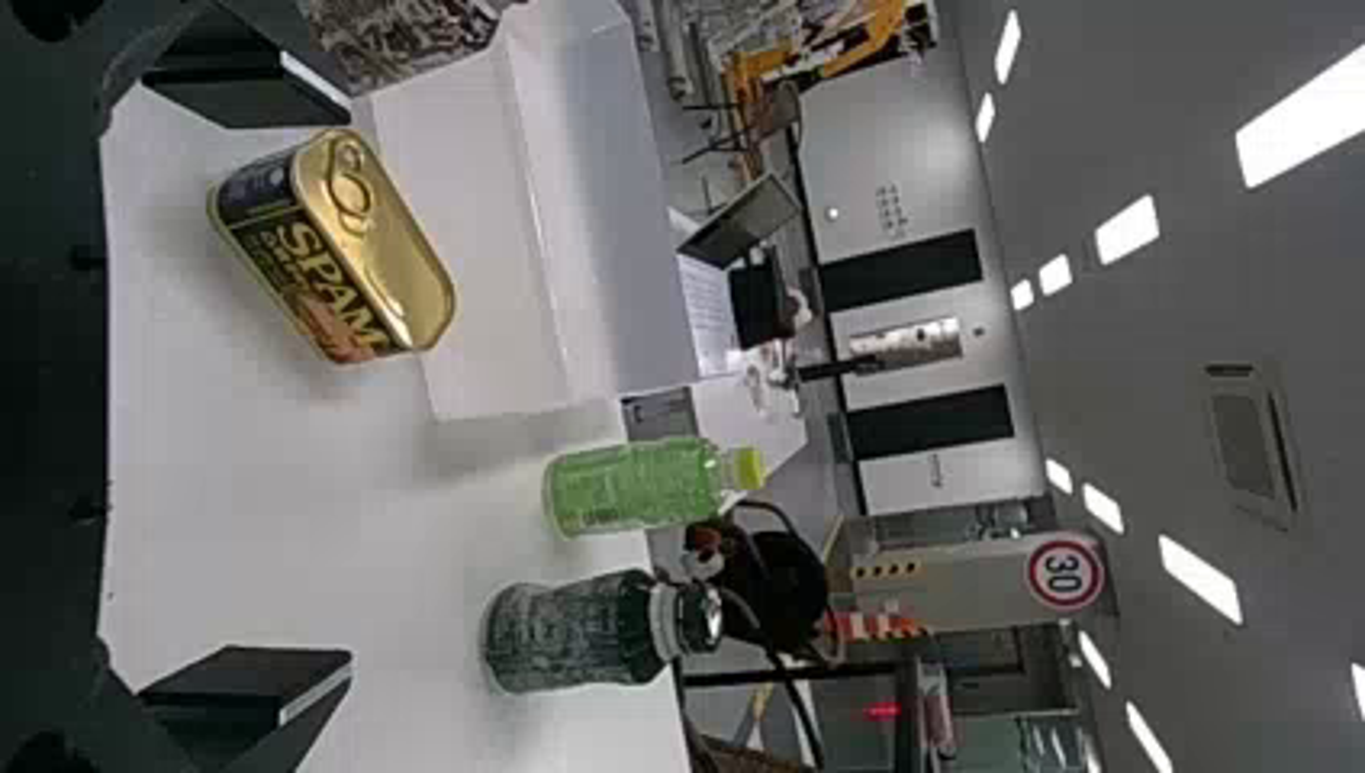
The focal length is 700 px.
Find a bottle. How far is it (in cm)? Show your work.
Location: (655, 484)
Edge pixels: (544, 497), (765, 470)
Apparent span = √((765 - 544)² + (497 - 470)²) = 223 px
True span ≈ 16.0 cm
Distance from the camera = focal length · true span / apparent span = 700 · 16.0 / 223 = 50.2 cm
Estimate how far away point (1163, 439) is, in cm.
467.8
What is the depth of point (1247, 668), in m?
4.11
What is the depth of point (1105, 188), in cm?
483.2
